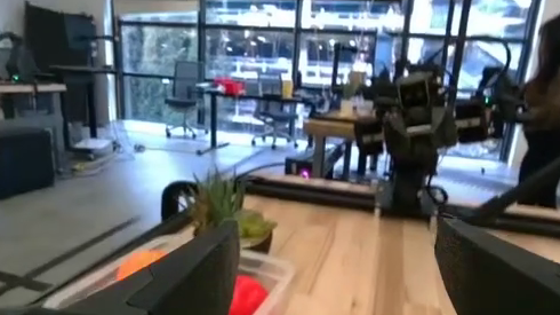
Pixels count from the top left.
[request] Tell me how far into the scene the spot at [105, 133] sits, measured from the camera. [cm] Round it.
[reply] 496 centimeters
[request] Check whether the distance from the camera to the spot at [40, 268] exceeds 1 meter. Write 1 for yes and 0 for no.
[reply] 1
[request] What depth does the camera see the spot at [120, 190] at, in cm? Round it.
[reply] 350 centimeters
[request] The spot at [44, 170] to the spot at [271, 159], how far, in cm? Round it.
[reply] 239 centimeters
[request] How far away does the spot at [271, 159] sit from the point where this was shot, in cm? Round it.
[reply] 470 centimeters
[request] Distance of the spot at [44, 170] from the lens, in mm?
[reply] 3474 millimeters
